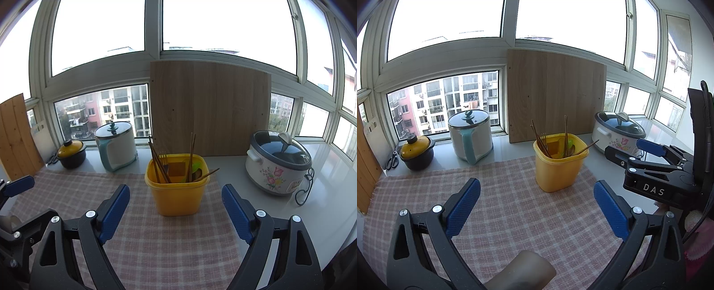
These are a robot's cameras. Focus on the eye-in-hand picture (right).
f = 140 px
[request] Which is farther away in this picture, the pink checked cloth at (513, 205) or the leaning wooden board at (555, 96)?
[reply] the leaning wooden board
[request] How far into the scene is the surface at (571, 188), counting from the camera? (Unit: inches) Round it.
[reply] 16 in
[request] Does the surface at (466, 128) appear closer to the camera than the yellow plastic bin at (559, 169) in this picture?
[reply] no
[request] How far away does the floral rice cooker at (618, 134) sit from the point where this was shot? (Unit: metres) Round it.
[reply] 0.48 m
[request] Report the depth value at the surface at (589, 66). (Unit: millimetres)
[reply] 586 mm
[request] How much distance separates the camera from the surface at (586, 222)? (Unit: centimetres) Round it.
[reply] 31 cm
